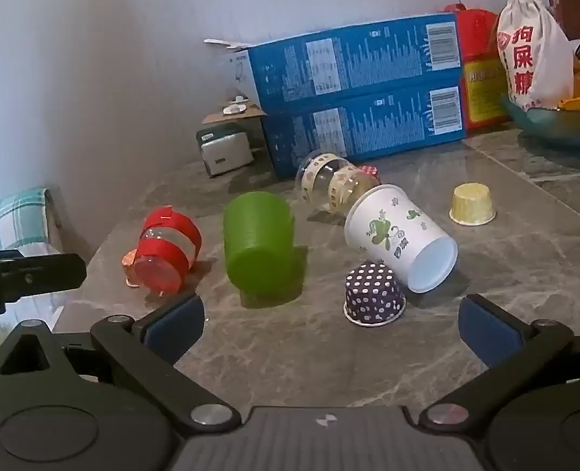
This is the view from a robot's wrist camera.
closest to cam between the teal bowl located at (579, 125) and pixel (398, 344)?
Pixel (398, 344)
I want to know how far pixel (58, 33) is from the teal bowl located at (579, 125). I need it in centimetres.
95.7 cm
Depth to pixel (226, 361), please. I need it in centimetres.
29.8 cm
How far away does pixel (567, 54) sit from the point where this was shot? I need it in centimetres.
39.9 cm
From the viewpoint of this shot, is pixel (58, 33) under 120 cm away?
Yes
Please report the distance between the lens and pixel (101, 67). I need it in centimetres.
72.9 cm
